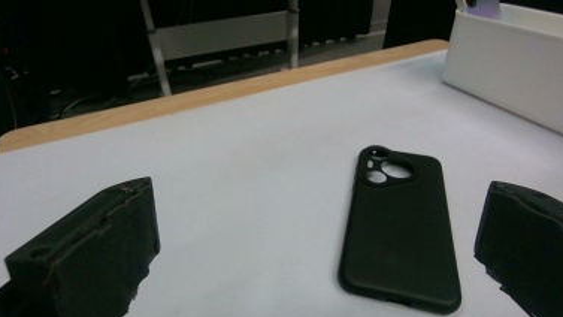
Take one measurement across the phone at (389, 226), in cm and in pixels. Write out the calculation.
True span ≈ 7.5 cm
Endpoints: (348, 219), (452, 237)
Apparent span = √((452 - 348)² + (237 - 219)²) = 106 px
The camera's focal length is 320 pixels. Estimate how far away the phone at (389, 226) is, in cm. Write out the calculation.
Depth = focal length · true span / apparent span = 320 · 7.5 / 106 = 22.6 cm
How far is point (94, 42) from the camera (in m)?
1.442
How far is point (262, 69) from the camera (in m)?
2.121
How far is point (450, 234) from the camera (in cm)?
23.6
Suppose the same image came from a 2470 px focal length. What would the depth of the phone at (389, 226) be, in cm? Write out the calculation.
Depth = focal length · true span / apparent span = 2470 · 7.5 / 106 = 174.8 cm
